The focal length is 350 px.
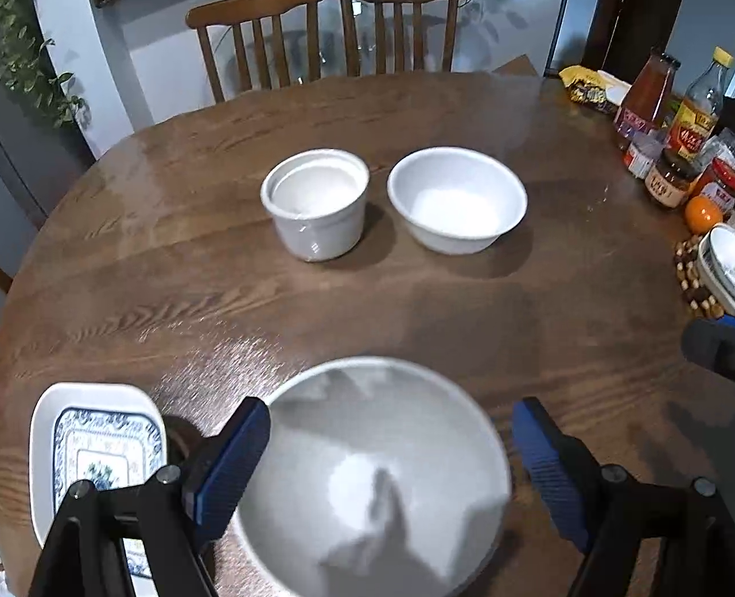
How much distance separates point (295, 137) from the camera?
413 mm

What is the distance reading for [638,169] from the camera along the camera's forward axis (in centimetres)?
35.5

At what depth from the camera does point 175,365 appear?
0.826ft

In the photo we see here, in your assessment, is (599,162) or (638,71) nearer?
(599,162)

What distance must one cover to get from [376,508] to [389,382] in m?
0.088

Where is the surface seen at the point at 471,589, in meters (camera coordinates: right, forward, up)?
(0.062, 0.158, -0.184)

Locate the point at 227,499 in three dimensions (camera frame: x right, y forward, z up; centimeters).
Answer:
(-3.9, 7.8, -5.3)

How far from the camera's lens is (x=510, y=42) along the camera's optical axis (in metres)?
1.118

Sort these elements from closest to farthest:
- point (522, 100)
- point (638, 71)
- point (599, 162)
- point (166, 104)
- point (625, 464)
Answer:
1. point (625, 464)
2. point (599, 162)
3. point (522, 100)
4. point (166, 104)
5. point (638, 71)

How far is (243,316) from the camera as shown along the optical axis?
0.900 ft

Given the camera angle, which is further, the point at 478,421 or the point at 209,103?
the point at 209,103

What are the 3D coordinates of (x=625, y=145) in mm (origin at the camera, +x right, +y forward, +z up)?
(383, 388, 238)

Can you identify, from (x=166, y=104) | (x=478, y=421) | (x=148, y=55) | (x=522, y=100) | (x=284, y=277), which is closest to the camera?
(x=478, y=421)

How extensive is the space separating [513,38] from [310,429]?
5.338ft

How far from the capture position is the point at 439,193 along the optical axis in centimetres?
32.7

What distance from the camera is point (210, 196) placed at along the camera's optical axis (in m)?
0.359

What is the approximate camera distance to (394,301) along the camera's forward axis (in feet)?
0.906

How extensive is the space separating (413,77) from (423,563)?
0.635 metres

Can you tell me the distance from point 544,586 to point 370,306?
0.248m

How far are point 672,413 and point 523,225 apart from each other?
23.2cm

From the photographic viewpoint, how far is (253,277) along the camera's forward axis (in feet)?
0.968

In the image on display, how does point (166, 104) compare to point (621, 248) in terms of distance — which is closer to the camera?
point (621, 248)

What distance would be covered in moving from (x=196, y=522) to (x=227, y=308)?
0.234 m
